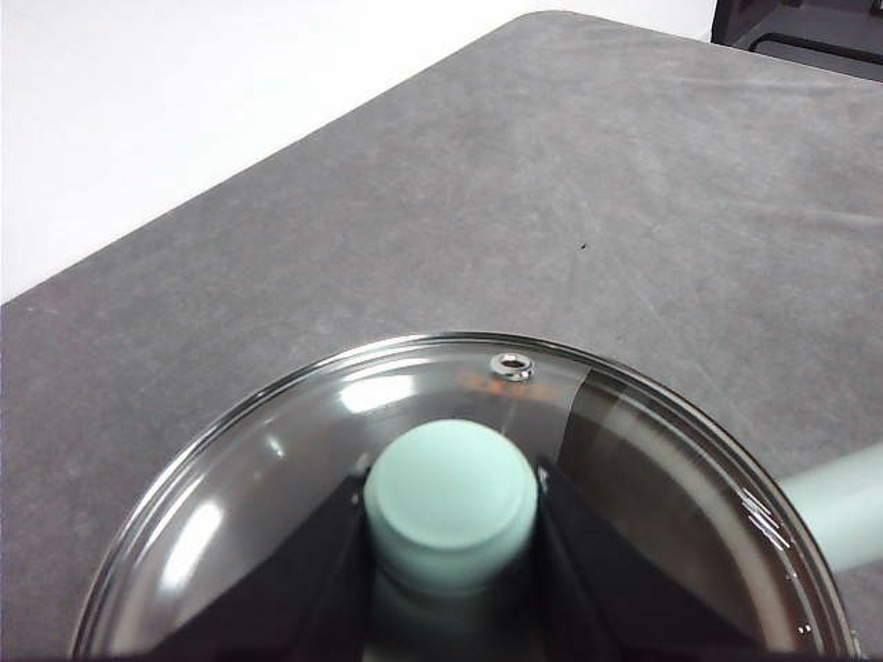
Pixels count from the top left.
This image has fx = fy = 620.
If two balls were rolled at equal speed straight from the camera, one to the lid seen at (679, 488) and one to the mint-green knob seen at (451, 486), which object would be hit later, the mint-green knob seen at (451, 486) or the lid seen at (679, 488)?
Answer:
the lid
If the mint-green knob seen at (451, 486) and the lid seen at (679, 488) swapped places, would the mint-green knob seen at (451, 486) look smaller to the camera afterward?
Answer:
yes
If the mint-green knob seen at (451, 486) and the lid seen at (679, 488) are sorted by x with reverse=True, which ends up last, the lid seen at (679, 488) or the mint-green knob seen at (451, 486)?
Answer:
the mint-green knob
